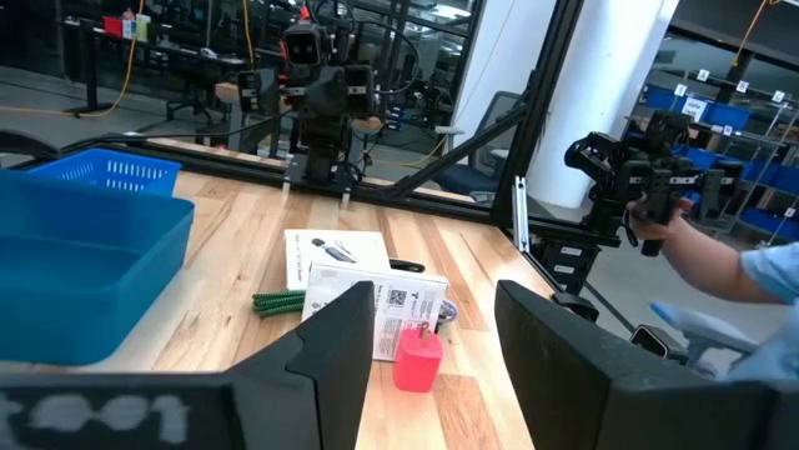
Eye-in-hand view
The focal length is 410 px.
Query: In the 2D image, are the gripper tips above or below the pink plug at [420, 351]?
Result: above
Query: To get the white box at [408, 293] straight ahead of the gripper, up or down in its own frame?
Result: down
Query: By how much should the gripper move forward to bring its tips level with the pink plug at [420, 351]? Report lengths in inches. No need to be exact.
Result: approx. 7 inches
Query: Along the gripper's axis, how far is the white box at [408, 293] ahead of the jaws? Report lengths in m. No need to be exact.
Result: approx. 0.20 metres
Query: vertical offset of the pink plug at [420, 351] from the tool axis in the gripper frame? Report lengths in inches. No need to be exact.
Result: down by 6 inches
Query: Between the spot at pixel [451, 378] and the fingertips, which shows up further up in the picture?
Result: the fingertips
